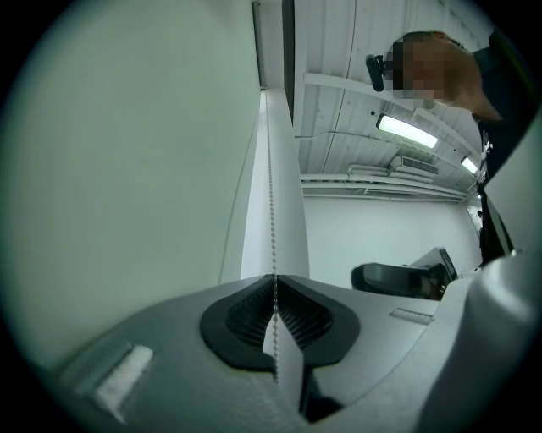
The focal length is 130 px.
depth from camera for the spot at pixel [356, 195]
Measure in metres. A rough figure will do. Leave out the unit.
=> 2.0
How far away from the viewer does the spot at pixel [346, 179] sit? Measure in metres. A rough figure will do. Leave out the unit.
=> 1.7
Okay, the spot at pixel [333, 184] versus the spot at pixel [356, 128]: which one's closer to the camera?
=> spot at pixel [356, 128]
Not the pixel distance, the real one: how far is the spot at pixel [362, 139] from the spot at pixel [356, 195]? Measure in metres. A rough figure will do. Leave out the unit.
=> 0.9
